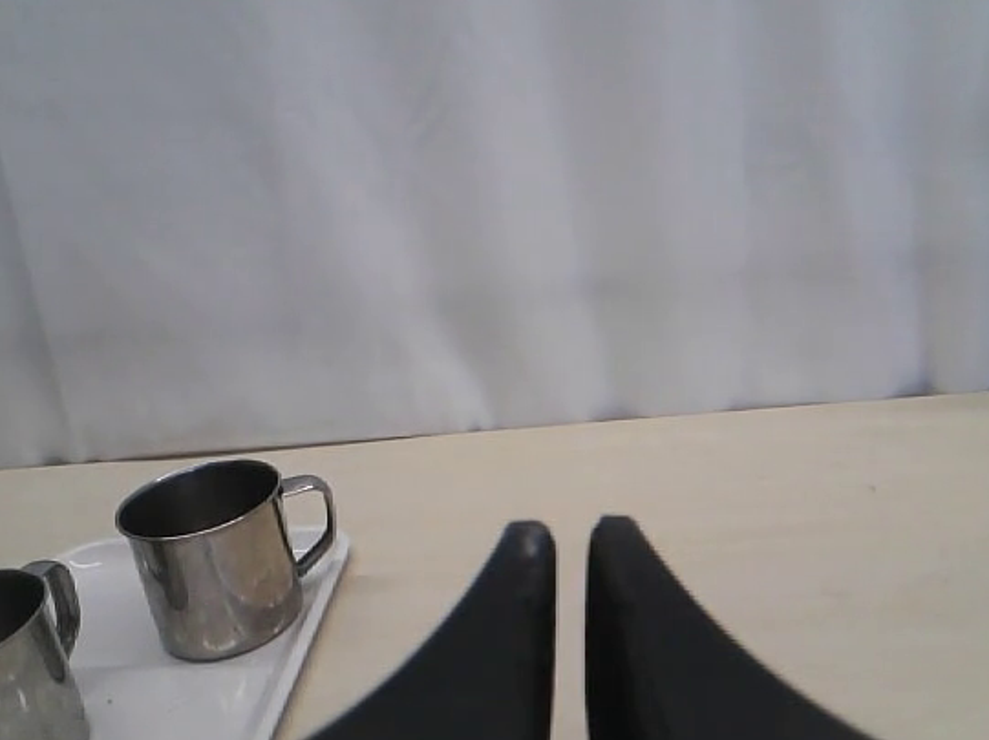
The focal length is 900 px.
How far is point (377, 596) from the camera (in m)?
0.523
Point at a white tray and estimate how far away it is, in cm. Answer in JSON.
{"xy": [178, 726], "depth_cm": 43.6}
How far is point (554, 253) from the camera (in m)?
0.663
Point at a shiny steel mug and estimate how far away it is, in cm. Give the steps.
Location: (245, 580)
Endpoints: (205, 462), (273, 636)
Size in the image = √((273 - 205)² + (636 - 462)²) = 187 px
Actual size ≈ 10.7 cm
Depth = focal length × actual size / size in the image = 900 × 10.7 / 187 = 51.5 cm
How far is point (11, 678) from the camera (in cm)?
38.2
